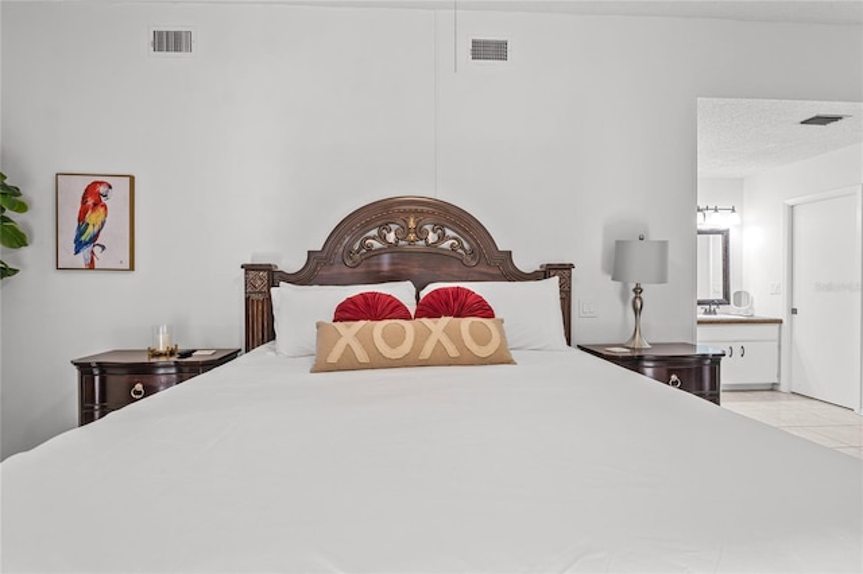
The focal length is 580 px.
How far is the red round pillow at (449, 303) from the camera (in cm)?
271.9
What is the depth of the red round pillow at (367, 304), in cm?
263.7
